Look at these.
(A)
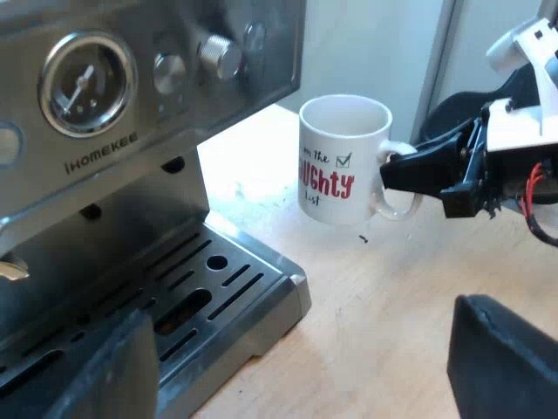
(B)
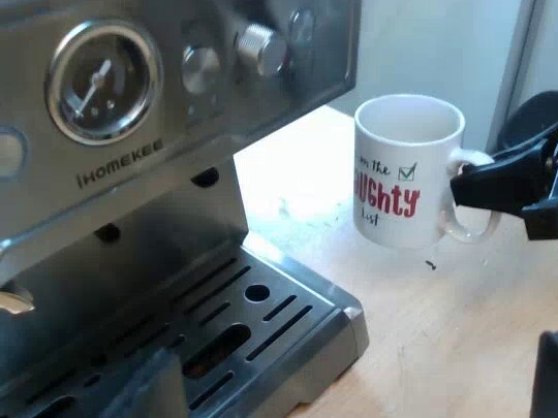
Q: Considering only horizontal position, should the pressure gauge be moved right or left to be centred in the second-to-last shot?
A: Right
